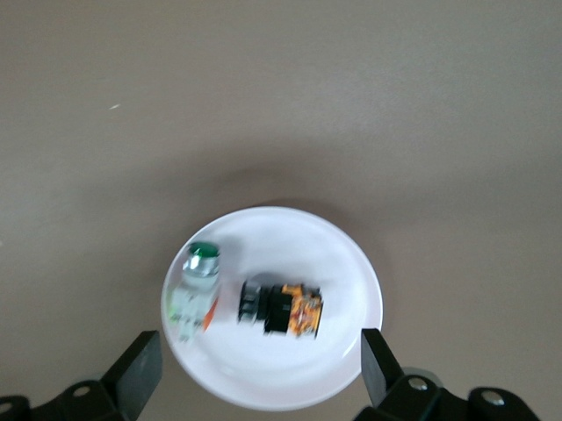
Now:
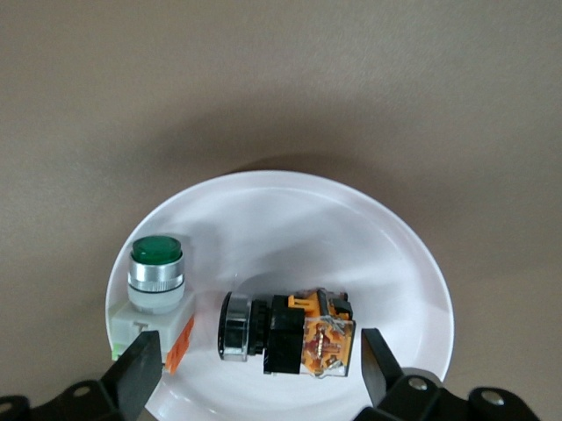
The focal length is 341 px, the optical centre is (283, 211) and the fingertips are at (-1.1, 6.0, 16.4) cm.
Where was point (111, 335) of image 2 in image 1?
[167, 303]
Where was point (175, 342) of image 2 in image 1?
[209, 310]
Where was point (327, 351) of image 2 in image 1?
[304, 320]
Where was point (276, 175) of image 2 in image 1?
[282, 210]
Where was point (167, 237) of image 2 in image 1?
[209, 243]
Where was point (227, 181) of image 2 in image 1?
[251, 212]
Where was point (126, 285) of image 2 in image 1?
[181, 271]
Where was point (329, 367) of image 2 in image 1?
[305, 330]
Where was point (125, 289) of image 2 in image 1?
[180, 274]
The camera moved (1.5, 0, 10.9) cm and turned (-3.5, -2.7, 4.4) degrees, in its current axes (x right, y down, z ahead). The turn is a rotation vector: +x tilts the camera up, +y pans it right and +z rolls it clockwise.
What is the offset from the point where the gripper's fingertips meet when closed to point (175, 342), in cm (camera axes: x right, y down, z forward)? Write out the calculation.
In image 1: (209, 310)
Lens distortion: small
Corrected for the turn = (209, 310) rotated by (3.5, 2.7, -4.4) degrees = (234, 292)
Shift in x = 234 − 175 = 59 px
Pixels from centre = 234 − 283 = -49 px
Depth = (focal length × move right − pixels from centre × move ahead) ÷ shift = (341 × 1.5 − (-49) × 10.9) ÷ 59 = (511.5 − (-534.1)) ÷ 59 = 1045.6 ÷ 59 = 17.7 cm
Right of the camera = (x − centre x) × depth ÷ focal length = (175 − 283) × 17.7 ÷ 341 = -5.6 cm
Down from the camera = (y − centre y) × depth ÷ focal length = (342 − 211) × 17.7 ÷ 341 = 6.8 cm
Offset = (right, down, depth) − fingertips = (-5.6, 6.8, 17.7) − (-1.1, 6.0, 16.4) = (-4.5, 0.8, 1.3) cm
Between the fingers? maybe
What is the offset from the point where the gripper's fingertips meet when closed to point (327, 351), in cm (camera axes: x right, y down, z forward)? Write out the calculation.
In image 1: (304, 320)
Lens distortion: small
Corrected for the turn = (304, 320) rotated by (3.5, 2.7, -4.4) degrees = (327, 295)
Shift in y = 295 − 351 = -56 px
Pixels from centre = 295 − 211 = 84 px
Depth = (focal length × move down − pixels from centre × move ahead) ÷ shift = (341 × 0 − 84 × 10.9) ÷ (-56) = (0 − 915.6) ÷ (-56) = -915.6 ÷ (-56) = 16.4 cm
Right of the camera = (x − centre x) × depth ÷ focal length = (327 − 283) × 16.4 ÷ 341 = 2.1 cm
Down from the camera = (y − centre y) × depth ÷ focal length = (351 − 211) × 16.4 ÷ 341 = 6.7 cm
Offset = (right, down, depth) − fingertips = (2.1, 6.7, 16.4) − (-1.1, 6.0, 16.4) = (3.2, 0.7, 0.0) cm
Between the fingers? maybe
